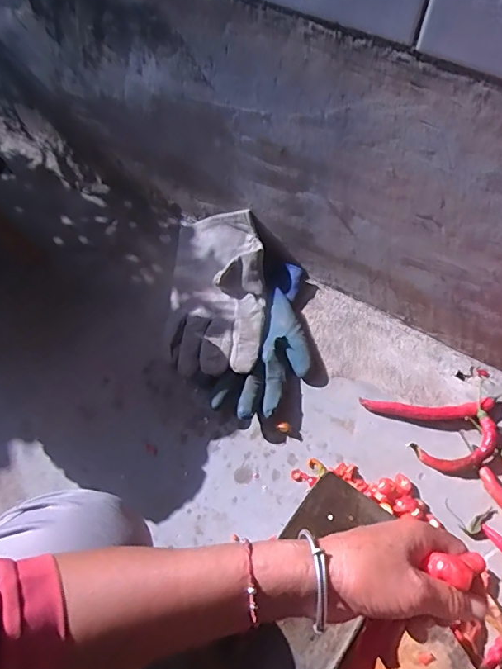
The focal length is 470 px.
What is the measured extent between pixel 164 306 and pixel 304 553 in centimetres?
39.4

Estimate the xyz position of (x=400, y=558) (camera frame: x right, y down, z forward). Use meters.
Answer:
(0.095, 0.142, 0.294)

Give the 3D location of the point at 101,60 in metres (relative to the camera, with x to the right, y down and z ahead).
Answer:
(-0.185, -0.338, 0.583)

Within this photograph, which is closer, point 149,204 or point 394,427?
point 394,427

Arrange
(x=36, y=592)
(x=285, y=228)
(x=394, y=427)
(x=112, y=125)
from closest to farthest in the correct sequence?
(x=36, y=592) < (x=394, y=427) < (x=285, y=228) < (x=112, y=125)

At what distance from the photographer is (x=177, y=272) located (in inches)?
25.40

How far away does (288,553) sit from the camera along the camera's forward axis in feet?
0.967

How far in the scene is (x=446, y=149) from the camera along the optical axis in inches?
15.67

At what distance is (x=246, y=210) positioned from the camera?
604 millimetres

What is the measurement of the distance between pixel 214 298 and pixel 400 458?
0.299 meters

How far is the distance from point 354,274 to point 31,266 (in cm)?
44.6

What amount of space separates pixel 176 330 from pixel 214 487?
0.644 ft

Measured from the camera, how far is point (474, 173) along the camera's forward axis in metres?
0.399

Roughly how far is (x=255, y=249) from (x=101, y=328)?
225 millimetres

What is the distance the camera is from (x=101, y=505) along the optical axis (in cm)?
37.5

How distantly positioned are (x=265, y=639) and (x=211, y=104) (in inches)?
21.18

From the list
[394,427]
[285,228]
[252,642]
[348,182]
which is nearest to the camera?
[252,642]

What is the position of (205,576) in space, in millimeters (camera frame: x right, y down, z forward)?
(-28, 150, 288)

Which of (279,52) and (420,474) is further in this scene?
(420,474)

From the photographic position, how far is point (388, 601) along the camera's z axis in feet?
0.923

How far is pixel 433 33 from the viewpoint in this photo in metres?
0.345

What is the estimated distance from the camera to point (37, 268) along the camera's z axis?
665 mm
